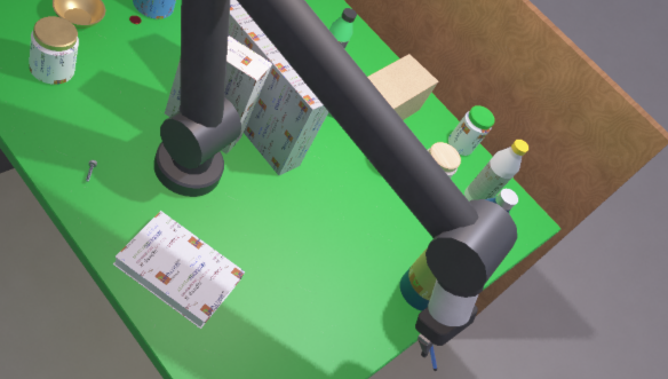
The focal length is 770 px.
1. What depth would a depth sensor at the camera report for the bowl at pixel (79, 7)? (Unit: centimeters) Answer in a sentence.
The depth is 153 cm.
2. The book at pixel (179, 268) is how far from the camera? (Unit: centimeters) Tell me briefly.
Maybe 125 cm.
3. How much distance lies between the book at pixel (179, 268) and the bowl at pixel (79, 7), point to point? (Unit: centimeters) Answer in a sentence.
It's about 63 cm.
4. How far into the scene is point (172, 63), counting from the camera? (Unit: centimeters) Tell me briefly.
About 154 cm from the camera.
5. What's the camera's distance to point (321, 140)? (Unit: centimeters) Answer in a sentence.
The camera is 157 cm from point (321, 140).
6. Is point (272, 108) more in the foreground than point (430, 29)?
yep
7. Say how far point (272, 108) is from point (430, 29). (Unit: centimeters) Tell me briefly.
Somewhere around 67 cm.
